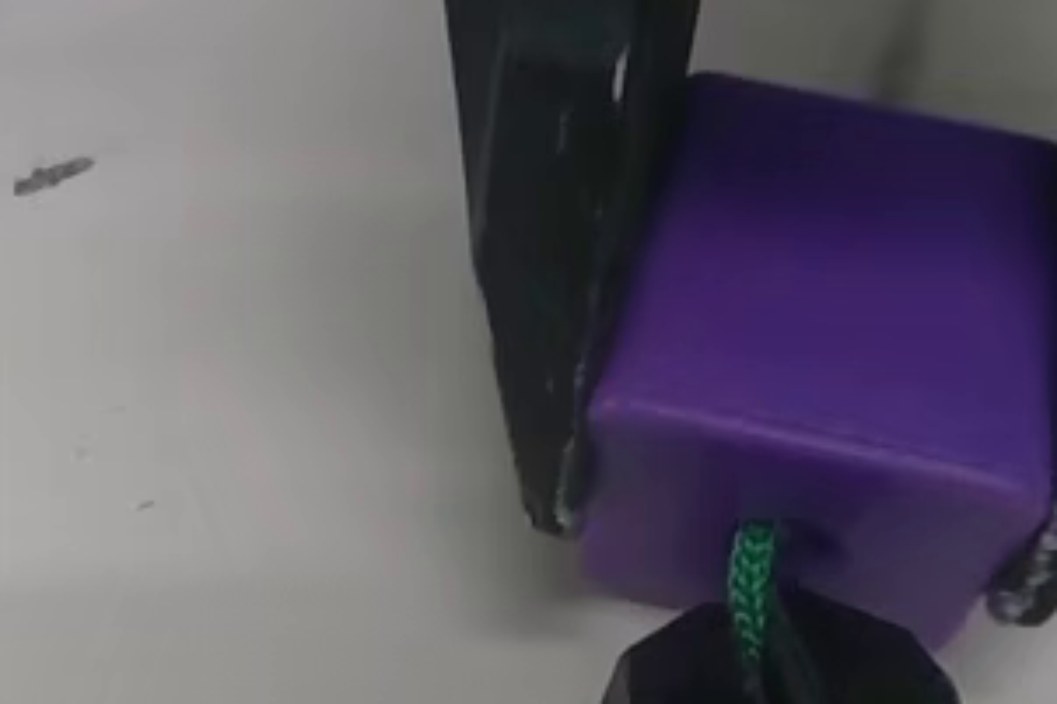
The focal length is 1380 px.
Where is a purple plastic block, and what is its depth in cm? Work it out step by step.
Pixel: (827, 369)
Endpoints: (620, 326), (1049, 411)
Size in pixels = √((1049 − 620)² + (411 − 326)²) = 437 px
Actual size ≈ 2.7 cm
Distance = focal length × actual size ÷ size in pixels = 1380 × 2.7 ÷ 437 = 8.5 cm
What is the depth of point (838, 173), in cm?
9.2
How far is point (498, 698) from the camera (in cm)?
10.4
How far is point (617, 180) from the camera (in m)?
0.08
